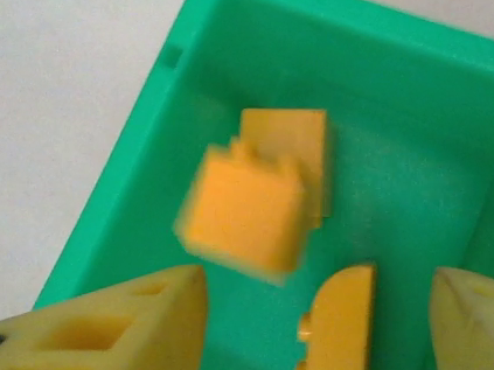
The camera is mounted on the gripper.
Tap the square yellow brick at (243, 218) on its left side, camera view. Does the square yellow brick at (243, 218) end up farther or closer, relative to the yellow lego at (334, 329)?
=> closer
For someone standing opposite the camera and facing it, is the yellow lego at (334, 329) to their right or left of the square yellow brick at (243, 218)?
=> left
